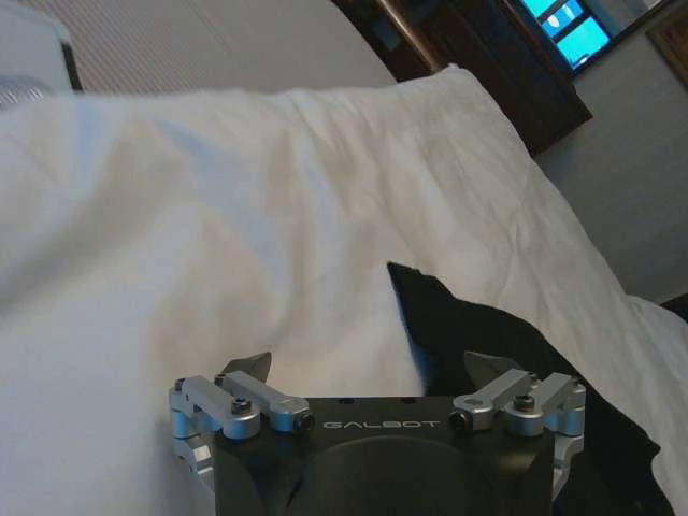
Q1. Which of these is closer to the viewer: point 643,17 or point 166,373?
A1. point 166,373

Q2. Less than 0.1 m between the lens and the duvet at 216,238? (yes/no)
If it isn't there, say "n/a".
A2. No.

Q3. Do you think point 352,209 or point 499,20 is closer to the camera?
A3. point 352,209

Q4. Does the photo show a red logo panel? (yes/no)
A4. No.

